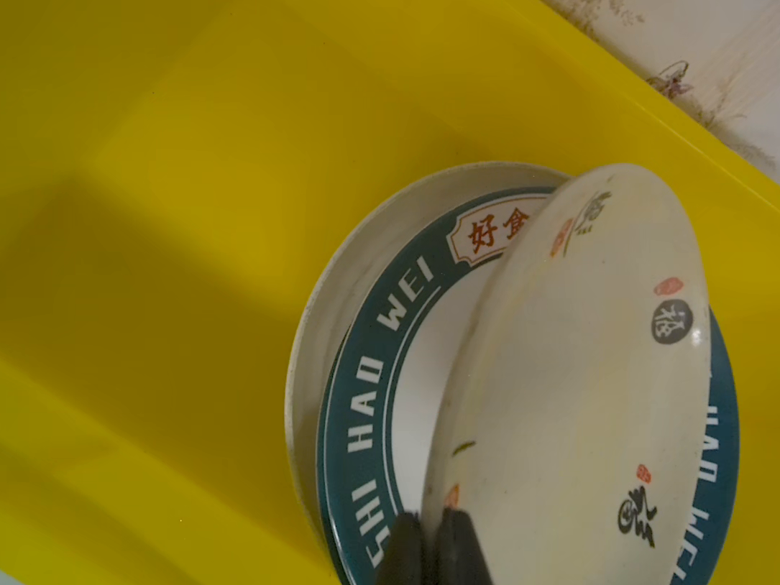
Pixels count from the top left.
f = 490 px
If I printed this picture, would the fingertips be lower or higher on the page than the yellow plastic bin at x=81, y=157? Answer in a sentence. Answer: The fingertips are lower in the picture.
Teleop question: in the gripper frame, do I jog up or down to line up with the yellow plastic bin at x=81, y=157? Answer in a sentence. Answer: To aim directly at the yellow plastic bin at x=81, y=157, the end effector must shift, in its own frame, up.
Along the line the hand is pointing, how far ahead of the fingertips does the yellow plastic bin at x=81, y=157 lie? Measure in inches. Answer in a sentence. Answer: In the pointing direction, the distance still to close between the jaws and the yellow plastic bin at x=81, y=157 is 6.6 in.
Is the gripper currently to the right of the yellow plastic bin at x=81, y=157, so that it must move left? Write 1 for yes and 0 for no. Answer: 1
